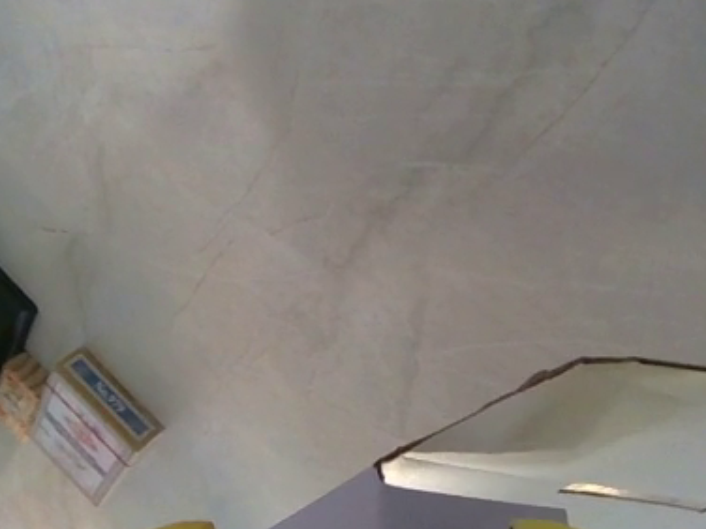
Seen from the camera, the surface at column 487, row 196 lies at a depth of 20.1 cm.
How much farther the surface at column 201, row 297 is than the surface at column 678, row 447 from the camera: 8.3 cm.
In this image, the depth of the surface at column 583, row 325 is roughly 20.4 cm.
